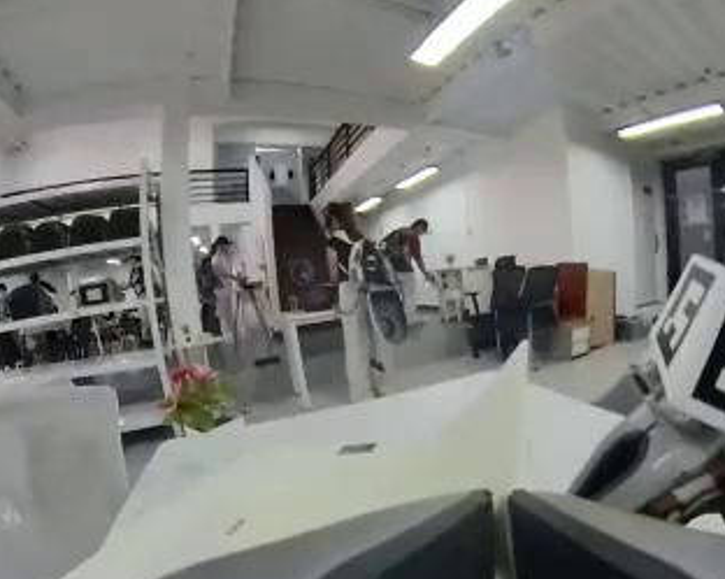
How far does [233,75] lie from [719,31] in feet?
13.844

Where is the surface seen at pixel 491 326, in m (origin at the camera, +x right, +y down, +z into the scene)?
(1.491, 0.433, 3.861)

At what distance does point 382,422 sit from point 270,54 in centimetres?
332.0

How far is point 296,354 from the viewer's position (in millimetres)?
2939

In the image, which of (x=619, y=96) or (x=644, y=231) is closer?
(x=619, y=96)

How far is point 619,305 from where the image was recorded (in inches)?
135.81

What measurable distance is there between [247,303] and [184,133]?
2747mm

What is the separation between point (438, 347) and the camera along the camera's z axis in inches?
170.31

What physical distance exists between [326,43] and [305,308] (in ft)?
7.371

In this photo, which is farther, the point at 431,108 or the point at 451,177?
the point at 451,177

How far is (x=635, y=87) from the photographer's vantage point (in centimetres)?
264.0

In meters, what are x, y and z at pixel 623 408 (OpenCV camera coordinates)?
(0.588, 0.277, 0.614)

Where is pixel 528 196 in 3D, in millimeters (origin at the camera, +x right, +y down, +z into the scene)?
(1967, -1201, 3877)

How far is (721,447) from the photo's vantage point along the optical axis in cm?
9.4

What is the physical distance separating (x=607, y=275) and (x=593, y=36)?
242.2 centimetres

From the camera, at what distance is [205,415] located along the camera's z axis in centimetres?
48.1

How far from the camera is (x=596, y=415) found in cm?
45.5

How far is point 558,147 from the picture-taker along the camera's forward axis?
11.001 feet

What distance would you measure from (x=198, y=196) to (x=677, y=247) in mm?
10007

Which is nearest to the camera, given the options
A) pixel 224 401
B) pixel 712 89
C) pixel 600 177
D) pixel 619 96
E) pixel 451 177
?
pixel 224 401

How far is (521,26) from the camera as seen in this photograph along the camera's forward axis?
87.58 inches

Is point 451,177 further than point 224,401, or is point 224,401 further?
point 451,177

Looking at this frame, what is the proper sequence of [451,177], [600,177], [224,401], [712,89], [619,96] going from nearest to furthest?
1. [224,401]
2. [712,89]
3. [619,96]
4. [600,177]
5. [451,177]
